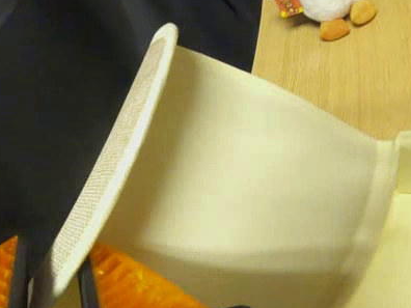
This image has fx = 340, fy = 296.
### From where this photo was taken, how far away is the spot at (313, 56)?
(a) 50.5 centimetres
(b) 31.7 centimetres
a

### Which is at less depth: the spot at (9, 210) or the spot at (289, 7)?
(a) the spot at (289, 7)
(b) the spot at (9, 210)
a

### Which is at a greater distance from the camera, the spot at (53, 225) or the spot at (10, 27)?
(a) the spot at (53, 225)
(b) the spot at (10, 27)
a

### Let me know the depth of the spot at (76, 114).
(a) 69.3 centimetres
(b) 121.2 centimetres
a

